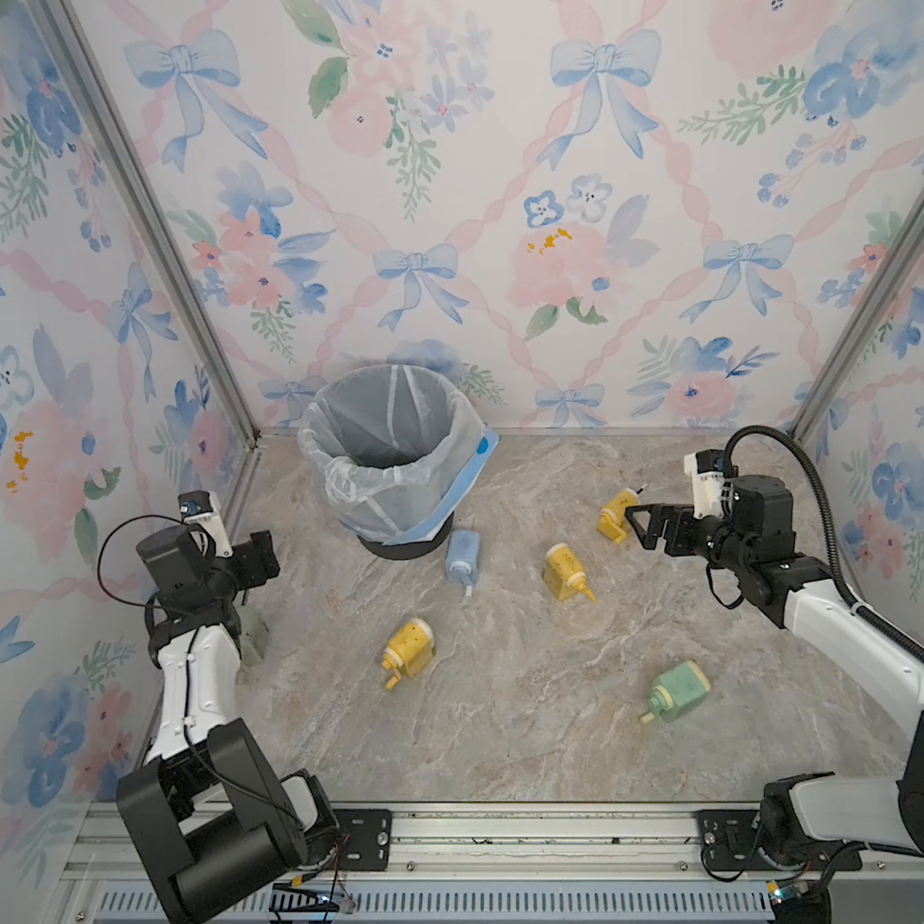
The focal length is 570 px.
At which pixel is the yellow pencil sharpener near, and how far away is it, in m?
(410, 652), 0.848 m
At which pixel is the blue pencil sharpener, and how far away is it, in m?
(464, 547), 0.959 m
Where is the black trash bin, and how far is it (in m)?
(394, 553), 1.034 m
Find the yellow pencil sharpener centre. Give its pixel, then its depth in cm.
(564, 573), 93.2 cm
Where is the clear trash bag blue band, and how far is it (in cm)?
(403, 446), 103.1 cm
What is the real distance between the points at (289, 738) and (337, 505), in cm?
34.8
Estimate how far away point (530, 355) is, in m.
1.124
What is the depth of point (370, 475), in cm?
79.8
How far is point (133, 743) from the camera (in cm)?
88.2
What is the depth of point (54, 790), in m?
0.715
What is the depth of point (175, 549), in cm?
62.6
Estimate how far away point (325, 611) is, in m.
0.969
